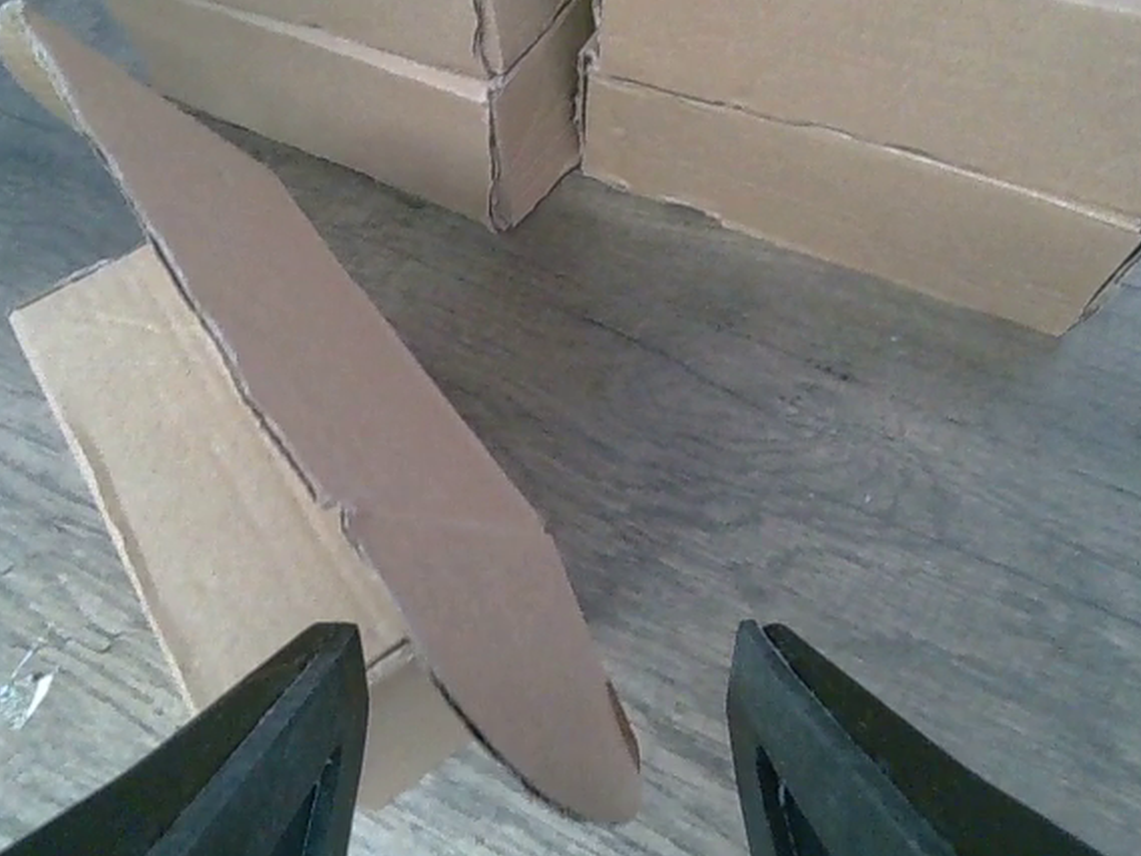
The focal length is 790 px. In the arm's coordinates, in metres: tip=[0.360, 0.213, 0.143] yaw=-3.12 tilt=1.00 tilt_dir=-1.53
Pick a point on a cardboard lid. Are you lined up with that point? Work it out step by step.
Cardboard lid: pixel (464, 554)
Where the gripper would land, going straight down: (547, 673)
Offset right in the image ≈ -0.011 m
Offset up in the image ≈ 0.014 m
Image right, in the arm's axes = (cos(yaw), sin(yaw)) = (cos(-3.12), sin(-3.12)) = (-1.000, -0.022)
Image up, in the arm's axes = (-sin(yaw), cos(yaw)) = (0.022, -1.000)
Move = offset right × image right + offset up × image up = -0.011 × (-1.000, -0.022) + 0.014 × (0.022, -1.000) = (0.011, -0.014) m
New position = tip + move = (0.360, 0.213) + (0.011, -0.014) = (0.371, 0.199) m
Distance to move = √(0.011² + (-0.014)²) = 0.018 m
Lined up (within 0.02 m)? 0.018 < 0.02, so yes
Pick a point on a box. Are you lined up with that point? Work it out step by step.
Box: pixel (209, 393)
Where the gripper would land, going straight down: (547, 673)
Offset right in the image ≈ -0.065 m
Offset up in the image ≈ 0.056 m
Image right, in the arm's axes = (cos(yaw), sin(yaw)) = (cos(-3.12), sin(-3.12)) = (-1.000, -0.022)
Image up, in the arm's axes = (-sin(yaw), cos(yaw)) = (0.022, -1.000)
Move = offset right × image right + offset up × image up = -0.065 × (-1.000, -0.022) + 0.056 × (0.022, -1.000) = (0.066, -0.055) m
New position = tip + move = (0.360, 0.213) + (0.066, -0.055) = (0.426, 0.158) m
Distance to move = √(0.066² + (-0.055)²) = 0.086 m
Lined up (within 0.02 m)? 0.086 ≥ 0.02, so no
